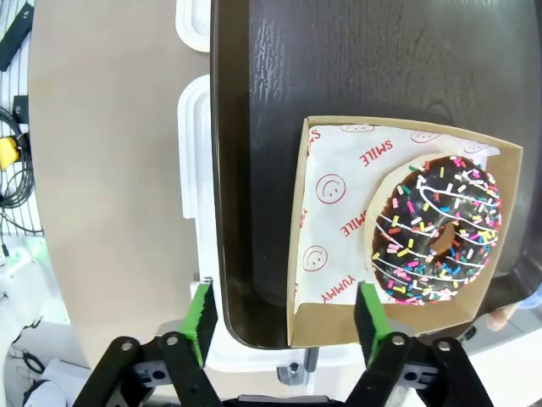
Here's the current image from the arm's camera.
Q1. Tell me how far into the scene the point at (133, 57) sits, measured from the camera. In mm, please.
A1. roughly 341 millimetres

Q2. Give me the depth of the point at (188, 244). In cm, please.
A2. roughly 42.9 centimetres

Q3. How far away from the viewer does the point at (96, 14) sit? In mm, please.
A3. roughly 313 millimetres

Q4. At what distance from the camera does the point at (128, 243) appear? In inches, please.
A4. roughly 16.6 inches

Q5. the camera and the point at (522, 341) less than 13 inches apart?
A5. nope

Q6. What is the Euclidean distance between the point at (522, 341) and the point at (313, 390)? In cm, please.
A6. roughly 65.6 centimetres

